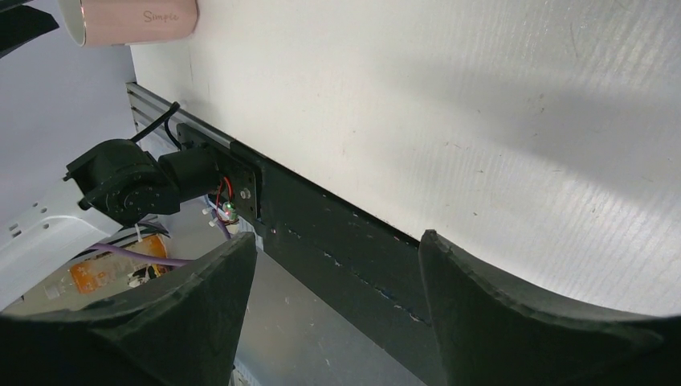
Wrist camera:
Report the distance the pink mug @ (105, 22) lies ahead of the fingertips along the gripper's heading. (in cm)
Answer: It's 23.6 centimeters.
The pink mug @ (105, 22): left or right of the hand?
Answer: Left!
